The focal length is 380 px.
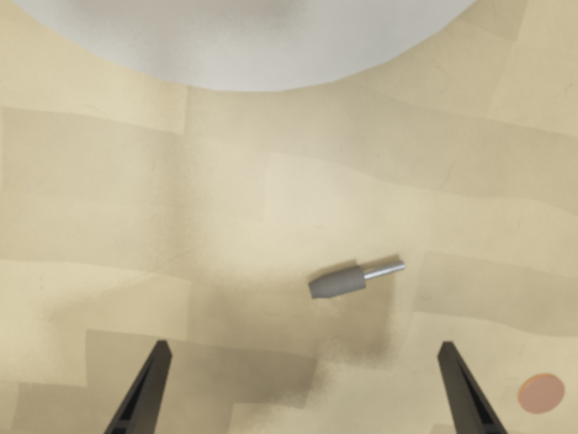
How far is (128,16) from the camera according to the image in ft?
0.385

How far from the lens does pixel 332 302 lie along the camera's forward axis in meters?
0.165

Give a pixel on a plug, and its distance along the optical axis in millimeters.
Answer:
[349, 280], 152 millimeters

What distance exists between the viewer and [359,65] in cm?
12.4

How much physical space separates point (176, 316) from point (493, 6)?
0.555ft

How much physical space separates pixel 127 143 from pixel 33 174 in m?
0.037

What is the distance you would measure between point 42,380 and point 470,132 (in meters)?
0.207

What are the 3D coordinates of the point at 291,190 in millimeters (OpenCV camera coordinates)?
(1, -10, 149)

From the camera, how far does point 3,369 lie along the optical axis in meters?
0.165

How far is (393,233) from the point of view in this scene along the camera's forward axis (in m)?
0.158

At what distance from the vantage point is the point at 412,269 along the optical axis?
0.163 m

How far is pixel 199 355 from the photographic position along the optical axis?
16.9 centimetres

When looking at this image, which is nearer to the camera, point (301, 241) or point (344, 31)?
point (344, 31)

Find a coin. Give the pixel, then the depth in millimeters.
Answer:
[541,393], 185 millimeters

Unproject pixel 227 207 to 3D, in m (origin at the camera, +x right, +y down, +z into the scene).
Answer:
(-0.024, -0.004, 0.150)

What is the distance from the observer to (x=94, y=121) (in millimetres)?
137

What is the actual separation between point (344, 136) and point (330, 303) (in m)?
0.071
